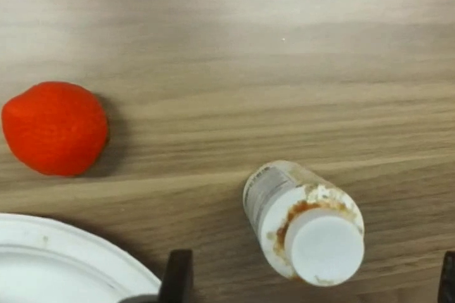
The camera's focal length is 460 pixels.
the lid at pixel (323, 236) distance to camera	16 centimeters
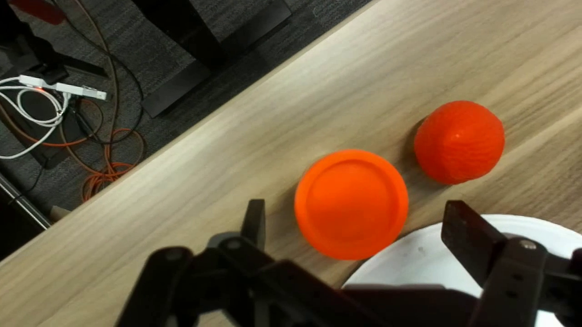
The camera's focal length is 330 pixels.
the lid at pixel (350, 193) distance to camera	15 centimeters
